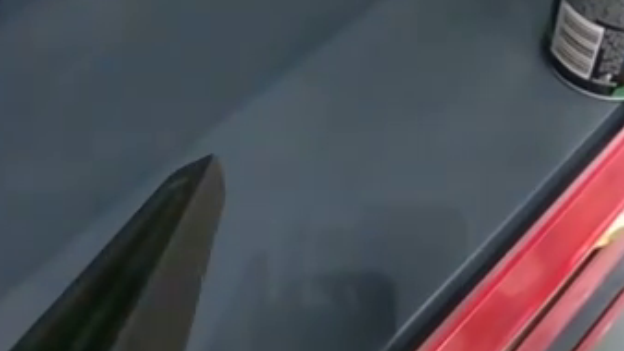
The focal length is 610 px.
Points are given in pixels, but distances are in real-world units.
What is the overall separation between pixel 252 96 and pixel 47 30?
0.13m

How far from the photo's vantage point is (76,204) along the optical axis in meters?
0.30

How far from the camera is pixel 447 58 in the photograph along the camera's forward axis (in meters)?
0.31

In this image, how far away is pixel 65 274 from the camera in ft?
0.92

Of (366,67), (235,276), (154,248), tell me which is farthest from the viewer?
(366,67)

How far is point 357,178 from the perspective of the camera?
0.28m

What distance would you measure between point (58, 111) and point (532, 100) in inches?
9.37

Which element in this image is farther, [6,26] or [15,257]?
[6,26]

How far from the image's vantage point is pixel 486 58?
30.2 centimetres

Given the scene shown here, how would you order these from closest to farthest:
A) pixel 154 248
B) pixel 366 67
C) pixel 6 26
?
1. pixel 154 248
2. pixel 366 67
3. pixel 6 26

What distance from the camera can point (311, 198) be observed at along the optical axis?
0.910 feet

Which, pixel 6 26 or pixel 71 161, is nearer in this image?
pixel 71 161

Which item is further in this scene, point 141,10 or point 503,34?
point 141,10

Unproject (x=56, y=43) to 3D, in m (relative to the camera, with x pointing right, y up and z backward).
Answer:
(-0.136, 0.071, -0.362)

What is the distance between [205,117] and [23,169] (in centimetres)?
8.9

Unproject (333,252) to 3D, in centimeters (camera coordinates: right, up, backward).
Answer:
(1.0, -3.3, -26.1)

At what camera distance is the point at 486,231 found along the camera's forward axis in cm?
25.1

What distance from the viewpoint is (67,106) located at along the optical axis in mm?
335

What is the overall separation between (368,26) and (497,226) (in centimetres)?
13.6

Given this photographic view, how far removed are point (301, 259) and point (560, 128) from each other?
0.13 m

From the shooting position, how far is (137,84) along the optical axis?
33.5 cm

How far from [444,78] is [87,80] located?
0.609 ft

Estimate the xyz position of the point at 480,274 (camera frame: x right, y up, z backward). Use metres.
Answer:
(0.071, -0.042, -0.244)
